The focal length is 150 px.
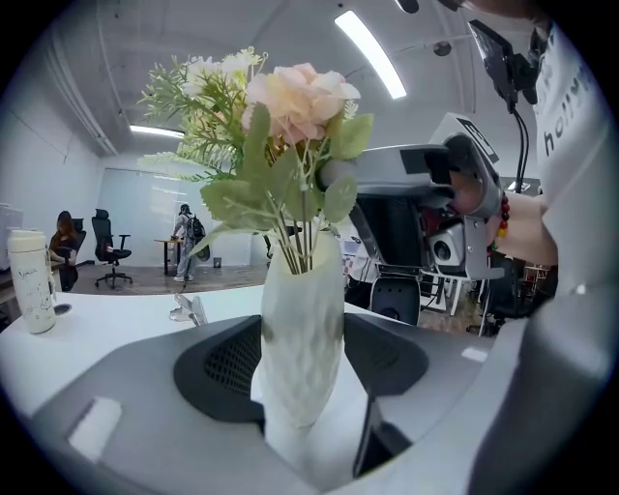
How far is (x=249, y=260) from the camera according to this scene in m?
4.380

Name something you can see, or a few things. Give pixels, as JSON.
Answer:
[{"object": "white vase", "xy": [302, 318]}, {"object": "stems", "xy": [298, 242]}]

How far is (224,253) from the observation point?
3.831 metres

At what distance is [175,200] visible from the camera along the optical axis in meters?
2.843
